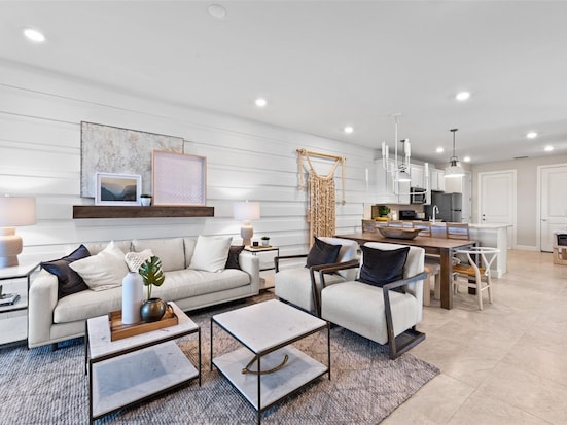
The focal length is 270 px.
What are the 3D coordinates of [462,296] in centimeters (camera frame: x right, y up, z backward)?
(241, -114, -380)

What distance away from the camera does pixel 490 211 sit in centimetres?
838

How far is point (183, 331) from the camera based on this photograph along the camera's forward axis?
1743 mm

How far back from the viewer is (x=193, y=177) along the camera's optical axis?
3.75 meters

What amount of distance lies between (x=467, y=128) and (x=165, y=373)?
5.63 meters

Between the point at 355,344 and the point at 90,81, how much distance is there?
3931 millimetres

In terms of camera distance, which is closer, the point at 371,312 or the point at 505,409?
the point at 505,409

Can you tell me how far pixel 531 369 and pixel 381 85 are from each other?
2958 millimetres

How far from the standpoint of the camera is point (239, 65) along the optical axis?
273cm

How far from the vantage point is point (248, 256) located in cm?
342

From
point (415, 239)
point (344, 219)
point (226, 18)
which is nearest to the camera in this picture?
point (226, 18)

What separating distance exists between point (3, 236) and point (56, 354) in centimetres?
122

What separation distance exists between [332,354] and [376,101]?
3.10 m

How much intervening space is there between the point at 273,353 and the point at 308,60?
8.68 feet

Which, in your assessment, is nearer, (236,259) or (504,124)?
(236,259)

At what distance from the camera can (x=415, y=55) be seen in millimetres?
2585

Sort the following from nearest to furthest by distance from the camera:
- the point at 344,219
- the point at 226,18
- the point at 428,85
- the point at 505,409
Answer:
the point at 505,409 < the point at 226,18 < the point at 428,85 < the point at 344,219

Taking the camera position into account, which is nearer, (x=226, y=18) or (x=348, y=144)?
(x=226, y=18)

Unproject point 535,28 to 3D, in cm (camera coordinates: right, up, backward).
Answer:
(197, 144, -223)

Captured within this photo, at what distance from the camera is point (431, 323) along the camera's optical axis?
2.94 m

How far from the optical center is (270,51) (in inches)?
98.7

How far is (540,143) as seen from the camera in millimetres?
6022

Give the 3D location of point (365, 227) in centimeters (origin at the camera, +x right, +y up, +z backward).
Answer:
(180, -34, -612)
